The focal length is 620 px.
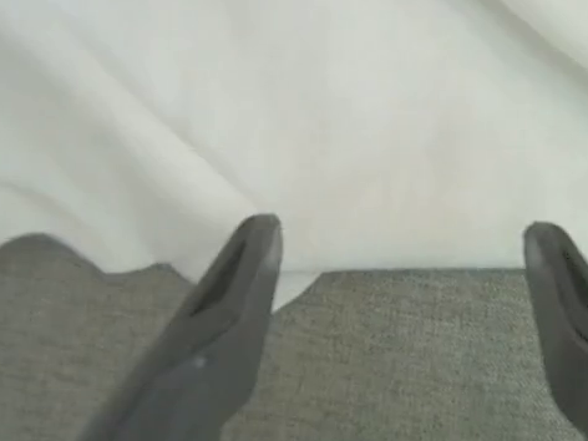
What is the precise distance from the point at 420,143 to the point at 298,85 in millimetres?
30

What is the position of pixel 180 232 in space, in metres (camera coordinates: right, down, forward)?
(-0.024, 0.002, 0.136)

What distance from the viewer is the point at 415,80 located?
0.135 meters

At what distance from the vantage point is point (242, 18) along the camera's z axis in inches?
5.41

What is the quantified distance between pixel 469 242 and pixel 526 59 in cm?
4.4

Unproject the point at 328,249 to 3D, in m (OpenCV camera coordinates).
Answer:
(0.008, 0.006, 0.137)

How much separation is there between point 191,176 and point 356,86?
0.041 m

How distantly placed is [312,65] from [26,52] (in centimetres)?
6.1

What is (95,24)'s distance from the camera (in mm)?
140

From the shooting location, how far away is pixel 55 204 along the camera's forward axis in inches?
5.56

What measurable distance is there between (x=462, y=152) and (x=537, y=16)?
3.4 cm

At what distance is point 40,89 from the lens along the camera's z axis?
0.448 ft

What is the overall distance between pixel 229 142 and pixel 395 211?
0.129 feet

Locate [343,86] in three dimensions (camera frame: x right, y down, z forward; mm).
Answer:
(11, -30, 136)

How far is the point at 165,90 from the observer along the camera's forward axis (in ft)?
0.452

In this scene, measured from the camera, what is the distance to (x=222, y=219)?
133mm

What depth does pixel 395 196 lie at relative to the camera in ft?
0.447

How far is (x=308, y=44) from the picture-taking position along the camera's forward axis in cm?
13.6
